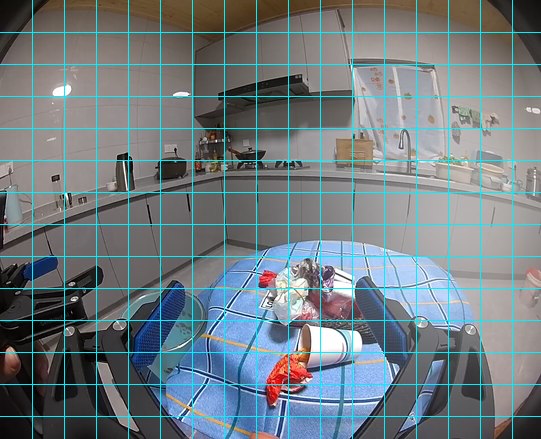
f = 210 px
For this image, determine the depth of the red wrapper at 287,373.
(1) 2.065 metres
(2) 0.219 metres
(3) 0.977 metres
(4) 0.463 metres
2
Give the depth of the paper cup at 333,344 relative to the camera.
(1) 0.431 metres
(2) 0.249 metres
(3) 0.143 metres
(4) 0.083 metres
2
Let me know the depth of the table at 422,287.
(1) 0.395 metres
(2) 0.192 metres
1
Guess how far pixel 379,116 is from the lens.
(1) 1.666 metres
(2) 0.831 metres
1
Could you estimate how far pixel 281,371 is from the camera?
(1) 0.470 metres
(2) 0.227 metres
2
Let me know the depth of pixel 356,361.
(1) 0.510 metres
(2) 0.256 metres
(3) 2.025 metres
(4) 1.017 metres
2
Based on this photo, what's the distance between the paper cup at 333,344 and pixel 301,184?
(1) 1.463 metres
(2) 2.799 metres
1
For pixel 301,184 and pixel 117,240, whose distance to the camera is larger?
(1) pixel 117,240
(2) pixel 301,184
2
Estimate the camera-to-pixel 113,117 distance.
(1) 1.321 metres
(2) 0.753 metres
1
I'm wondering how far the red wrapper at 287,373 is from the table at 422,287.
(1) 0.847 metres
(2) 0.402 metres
2
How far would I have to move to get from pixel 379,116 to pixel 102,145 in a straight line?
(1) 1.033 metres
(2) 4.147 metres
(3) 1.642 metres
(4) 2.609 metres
4
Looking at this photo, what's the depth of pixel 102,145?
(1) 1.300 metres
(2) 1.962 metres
1
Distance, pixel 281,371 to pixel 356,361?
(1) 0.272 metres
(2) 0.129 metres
2
